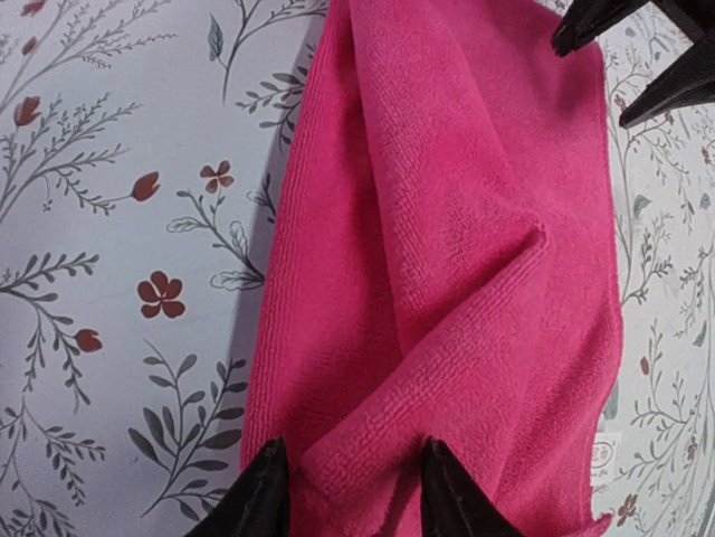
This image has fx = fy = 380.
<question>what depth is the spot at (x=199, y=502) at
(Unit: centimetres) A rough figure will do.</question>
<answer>I'd say 10 centimetres.</answer>
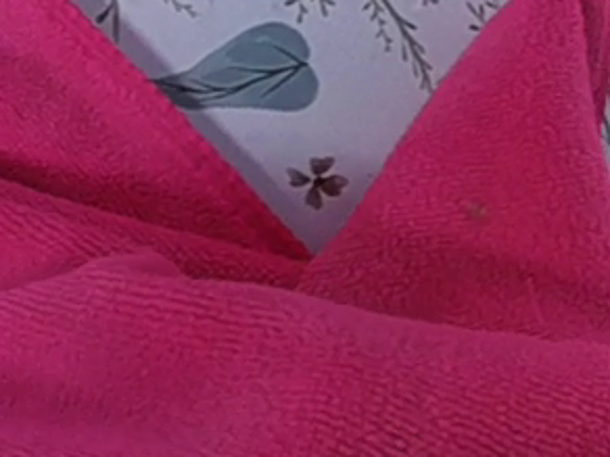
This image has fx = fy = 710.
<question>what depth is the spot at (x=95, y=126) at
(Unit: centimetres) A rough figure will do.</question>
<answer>I'd say 13 centimetres.</answer>
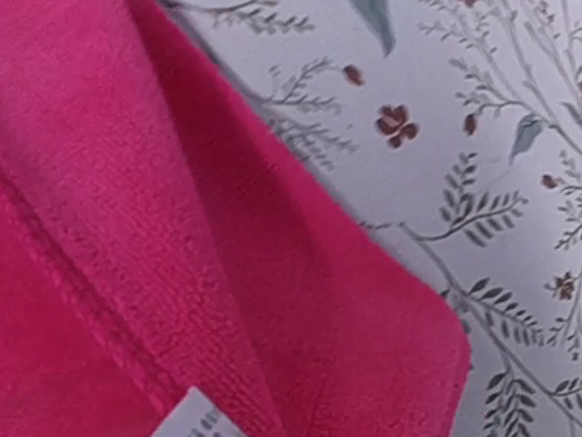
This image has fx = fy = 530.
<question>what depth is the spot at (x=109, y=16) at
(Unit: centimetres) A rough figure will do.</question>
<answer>I'd say 13 centimetres.</answer>
